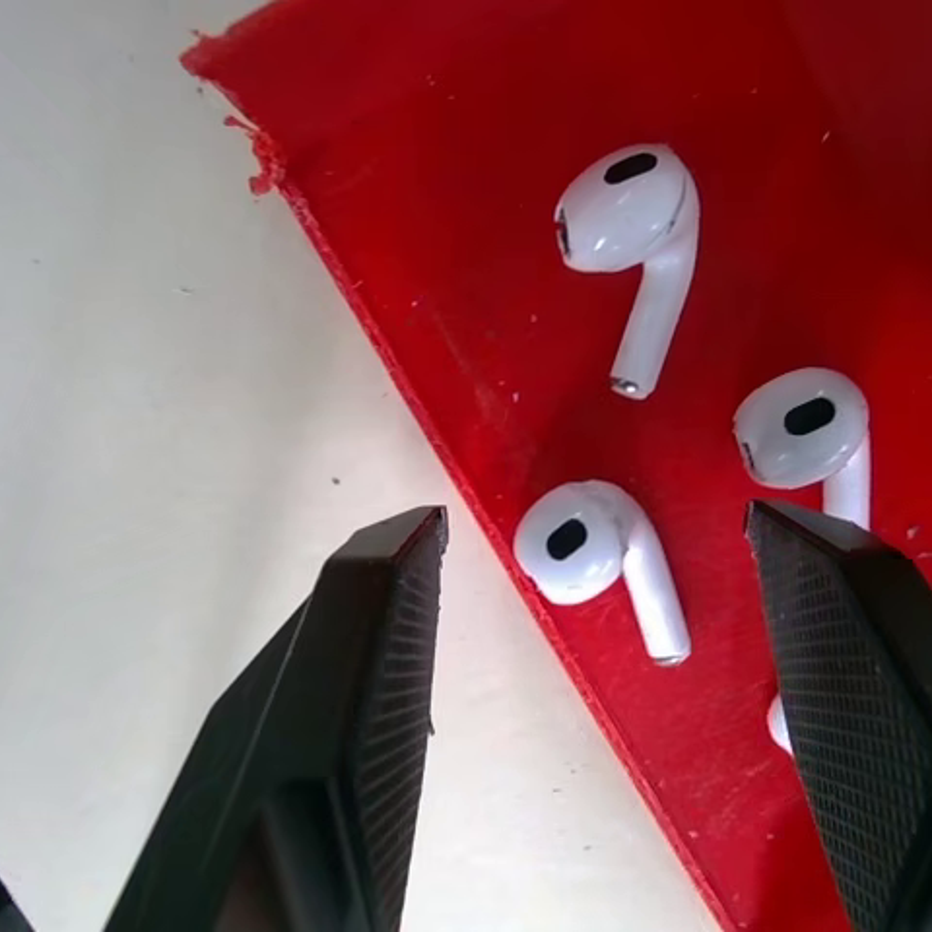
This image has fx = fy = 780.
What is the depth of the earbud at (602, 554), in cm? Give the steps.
True span ~ 2.8 cm
Endpoints: (528, 512), (677, 597)
Span in pixels = sqrt((677 - 528)**2 + (597 - 512)**2) = 172 px
Distance = focal length * true span / span in pixels = 780 * 2.8 / 172 = 12.7 cm
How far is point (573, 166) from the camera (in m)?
0.12
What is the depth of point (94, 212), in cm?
12.3
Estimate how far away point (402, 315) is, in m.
0.12
